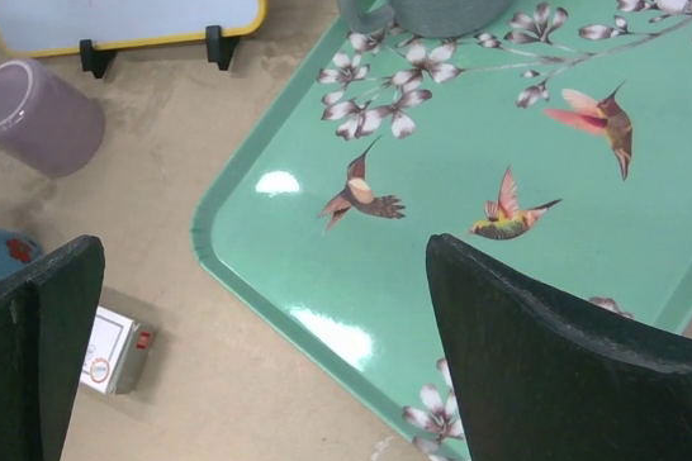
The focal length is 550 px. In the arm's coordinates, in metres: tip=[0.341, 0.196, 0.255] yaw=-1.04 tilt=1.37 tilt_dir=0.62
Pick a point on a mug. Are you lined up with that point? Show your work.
Mug: pixel (39, 114)
Spot straight below the gripper: (417, 367)
Gap right in the image ≈ -0.282 m
Gap up in the image ≈ 0.214 m
Image right, in the arm's axes = (cos(yaw), sin(yaw)) = (cos(-1.04), sin(-1.04)) = (0.506, -0.862)
Image up, in the arm's axes = (-sin(yaw), cos(yaw)) = (0.862, 0.506)
Move = gap right * image right + gap up * image up = -0.282 * (0.506, -0.862) + 0.214 * (0.862, 0.506) = (0.042, 0.351) m
Goal = tip + move = (0.341, 0.196) + (0.042, 0.351) = (0.383, 0.547) m
Length of the move = sqrt(0.042^2 + 0.351^2) = 0.354 m
Lined up (within 0.02 m)? 0.354 >= 0.02, so no
